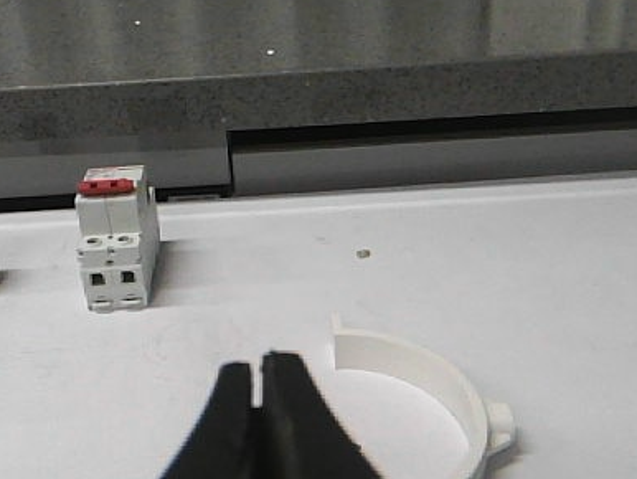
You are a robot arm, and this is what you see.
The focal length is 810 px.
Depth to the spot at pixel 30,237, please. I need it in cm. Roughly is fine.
55
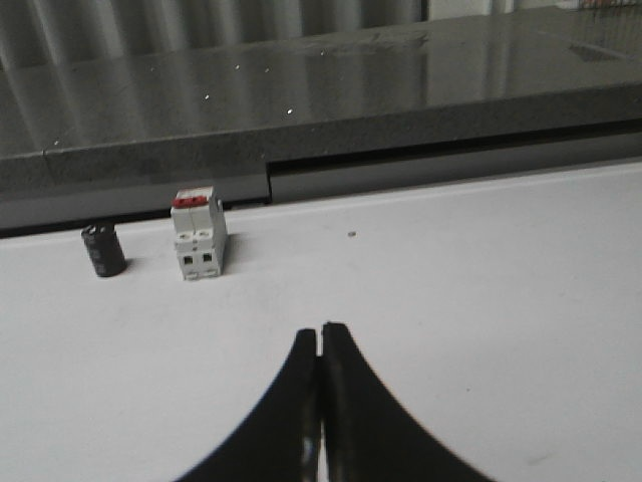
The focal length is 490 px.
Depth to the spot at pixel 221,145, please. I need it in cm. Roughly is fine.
53
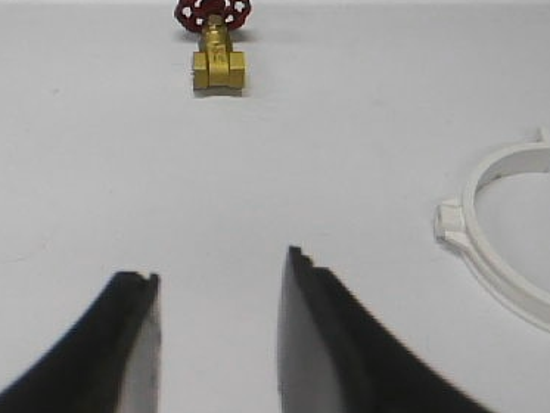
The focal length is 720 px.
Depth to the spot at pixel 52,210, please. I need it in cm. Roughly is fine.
40
